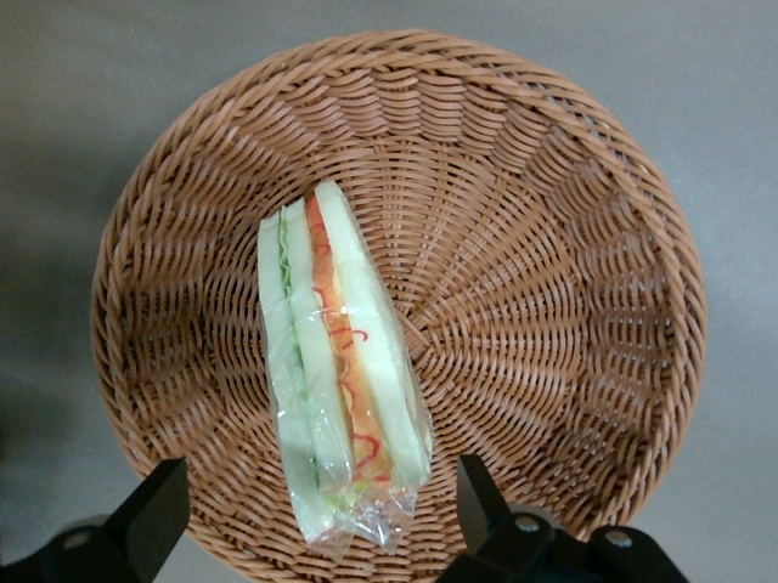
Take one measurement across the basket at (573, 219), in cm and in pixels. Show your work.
Real size ~ 28.8 cm
Opposite edges: (101, 387), (687, 225)
Size in pixels = sqrt((687 - 101)**2 + (387 - 225)**2) = 608 px
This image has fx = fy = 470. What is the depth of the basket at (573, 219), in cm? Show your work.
Depth = focal length * real size / size in pixels = 470 * 28.8 / 608 = 22.3 cm
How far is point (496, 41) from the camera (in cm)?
24.6
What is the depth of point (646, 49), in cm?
24.5
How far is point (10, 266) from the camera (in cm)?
27.9
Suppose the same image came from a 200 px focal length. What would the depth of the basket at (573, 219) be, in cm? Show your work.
Depth = focal length * real size / size in pixels = 200 * 28.8 / 608 = 9.5 cm
